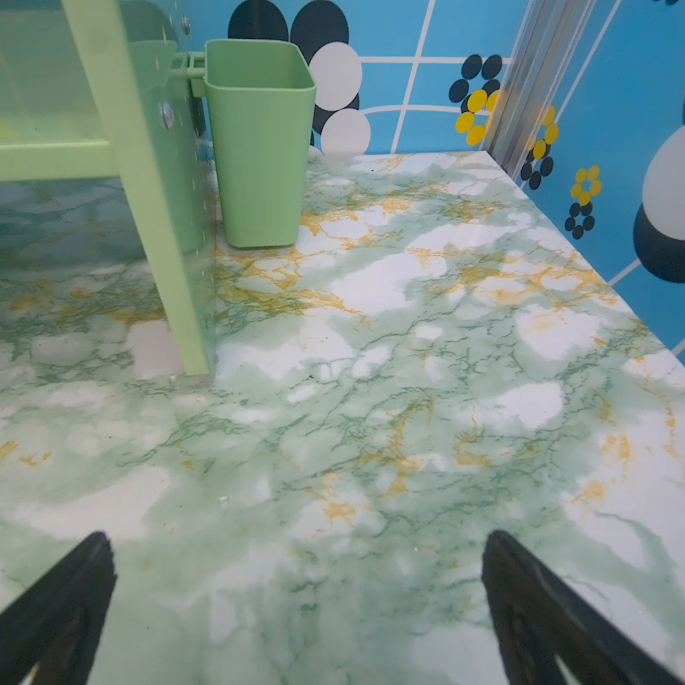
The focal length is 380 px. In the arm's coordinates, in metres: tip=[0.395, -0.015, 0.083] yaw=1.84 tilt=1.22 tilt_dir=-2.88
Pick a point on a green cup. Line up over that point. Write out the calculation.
Green cup: at (262, 142)
Where the gripper would land: (286, 609)
Gap right in the image: about -0.018 m
Gap up in the image: about 0.197 m
Image right, in the arm's axes = (cos(yaw), sin(yaw)) = (cos(1.84), sin(1.84)) = (-0.266, 0.964)
Image up, in the arm's axes = (-sin(yaw), cos(yaw)) = (-0.964, -0.266)
Move = gap right * image right + gap up * image up = -0.018 * (-0.266, 0.964) + 0.197 * (-0.964, -0.266) = (-0.185, -0.070) m
New position = tip + move = (0.395, -0.015) + (-0.185, -0.070) = (0.210, -0.085) m
Length of the move = sqrt((-0.185)^2 + (-0.070)^2) = 0.198 m
Already lined up (within 0.02 m)? 0.198 >= 0.02, so no
